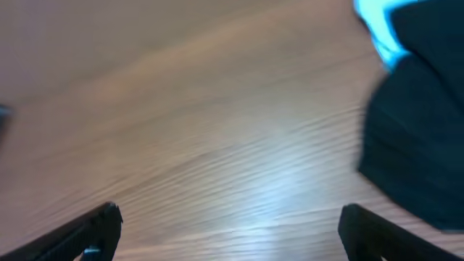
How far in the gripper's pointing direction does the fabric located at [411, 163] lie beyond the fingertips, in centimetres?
About 17.6 centimetres.
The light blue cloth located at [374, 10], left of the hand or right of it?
My answer: right.
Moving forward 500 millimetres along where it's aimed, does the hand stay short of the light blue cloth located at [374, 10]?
No.
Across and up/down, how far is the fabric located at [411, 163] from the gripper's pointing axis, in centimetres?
To line the gripper up with the fabric located at [411, 163] in its own frame, it should move 22.5 centimetres to the right and 8.8 centimetres down.
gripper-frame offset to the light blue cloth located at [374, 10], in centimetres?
Shift 22.1 centimetres to the right, 8.9 centimetres up and 33.4 centimetres forward.
